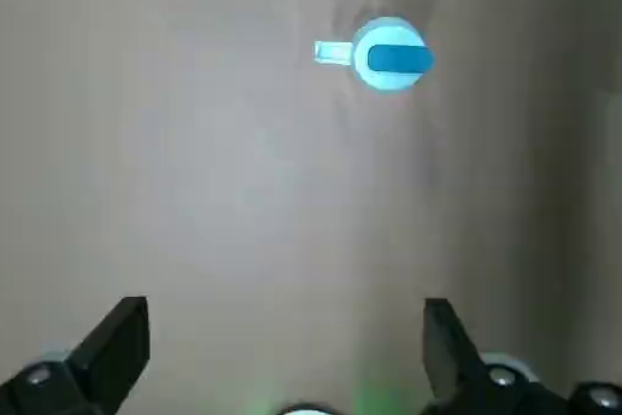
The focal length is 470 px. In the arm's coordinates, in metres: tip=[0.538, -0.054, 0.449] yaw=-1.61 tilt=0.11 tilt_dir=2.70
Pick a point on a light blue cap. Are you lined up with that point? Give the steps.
Light blue cap: at (388, 53)
Where the gripper would land: (329, 111)
Offset right in the picture ≈ 0.054 m
Offset up in the picture ≈ 0.077 m
Picture right, in the arm's axes = (cos(yaw), sin(yaw)) = (cos(-1.61), sin(-1.61)) = (-0.039, -0.999)
Picture up, in the arm's axes = (-sin(yaw), cos(yaw)) = (0.999, -0.039)
Move = offset right · picture right + offset up · picture up = 0.054 · (-0.039, -0.999) + 0.077 · (0.999, -0.039) = (0.075, -0.057) m
Goal = tip + move = (0.538, -0.054) + (0.075, -0.057) = (0.613, -0.111) m
Distance to move = √(0.075² + (-0.057)²) = 0.094 m
Lined up (within 0.02 m)? 0.094 ≥ 0.02, so no
